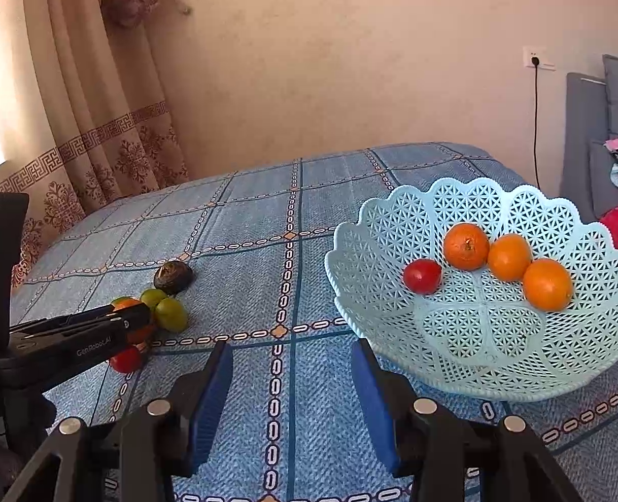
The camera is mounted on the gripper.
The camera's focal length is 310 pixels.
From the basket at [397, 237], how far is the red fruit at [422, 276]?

5 centimeters.

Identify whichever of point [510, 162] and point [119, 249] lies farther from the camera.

Point [510, 162].

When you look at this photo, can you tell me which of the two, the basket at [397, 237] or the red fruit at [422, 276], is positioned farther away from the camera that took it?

The basket.

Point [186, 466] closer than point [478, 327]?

Yes.

